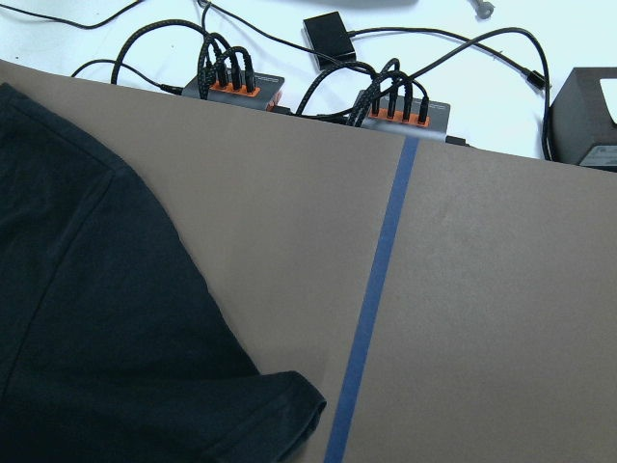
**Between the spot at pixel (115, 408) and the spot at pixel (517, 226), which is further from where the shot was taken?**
the spot at pixel (517, 226)

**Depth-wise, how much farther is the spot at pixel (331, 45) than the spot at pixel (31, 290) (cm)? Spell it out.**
twenty-one centimetres

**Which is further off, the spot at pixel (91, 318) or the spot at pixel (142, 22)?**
the spot at pixel (142, 22)

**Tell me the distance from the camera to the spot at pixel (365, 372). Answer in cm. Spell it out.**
twenty-six centimetres

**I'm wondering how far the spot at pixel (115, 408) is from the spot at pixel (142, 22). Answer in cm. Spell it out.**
forty-nine centimetres

